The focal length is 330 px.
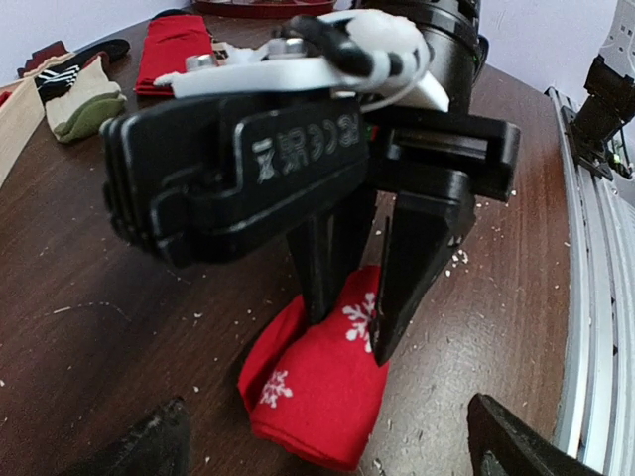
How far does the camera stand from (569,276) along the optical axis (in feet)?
0.73

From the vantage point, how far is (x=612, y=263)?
240 mm

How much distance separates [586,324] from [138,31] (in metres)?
0.69

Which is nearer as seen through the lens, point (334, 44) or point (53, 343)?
point (334, 44)

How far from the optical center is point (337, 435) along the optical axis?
108mm

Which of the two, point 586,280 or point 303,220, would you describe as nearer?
point 303,220

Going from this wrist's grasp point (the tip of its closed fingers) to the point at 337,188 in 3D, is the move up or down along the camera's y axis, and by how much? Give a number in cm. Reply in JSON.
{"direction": "up", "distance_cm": 6.5}

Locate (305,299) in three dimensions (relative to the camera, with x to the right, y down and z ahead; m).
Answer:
(-0.009, 0.023, 0.143)

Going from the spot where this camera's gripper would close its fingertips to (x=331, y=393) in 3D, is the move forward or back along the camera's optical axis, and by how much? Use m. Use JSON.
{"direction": "forward", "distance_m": 0.021}

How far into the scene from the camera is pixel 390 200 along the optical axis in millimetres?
252

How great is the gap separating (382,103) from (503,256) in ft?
0.63

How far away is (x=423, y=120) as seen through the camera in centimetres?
9.8

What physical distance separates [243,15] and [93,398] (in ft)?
1.88

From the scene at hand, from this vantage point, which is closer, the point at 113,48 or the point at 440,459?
the point at 440,459

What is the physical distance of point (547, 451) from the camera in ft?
0.18

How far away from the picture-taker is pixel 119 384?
13.5cm

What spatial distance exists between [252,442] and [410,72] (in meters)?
0.15

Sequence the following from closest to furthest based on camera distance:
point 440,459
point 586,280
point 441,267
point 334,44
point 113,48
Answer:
point 334,44 → point 441,267 → point 440,459 → point 586,280 → point 113,48

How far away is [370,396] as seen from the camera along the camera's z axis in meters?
0.12

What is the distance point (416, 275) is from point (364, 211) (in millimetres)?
56

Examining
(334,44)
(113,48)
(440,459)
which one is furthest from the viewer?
(113,48)

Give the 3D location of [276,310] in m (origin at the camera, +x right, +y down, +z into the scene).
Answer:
(-0.027, 0.033, 0.174)

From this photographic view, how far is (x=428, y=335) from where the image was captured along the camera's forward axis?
0.18m

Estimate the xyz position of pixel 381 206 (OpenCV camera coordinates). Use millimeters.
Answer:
(41, -31, 245)

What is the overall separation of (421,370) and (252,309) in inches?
3.77

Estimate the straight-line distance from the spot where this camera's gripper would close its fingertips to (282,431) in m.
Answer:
0.02

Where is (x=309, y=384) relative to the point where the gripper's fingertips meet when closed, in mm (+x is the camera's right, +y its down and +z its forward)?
(-7, -2, 22)
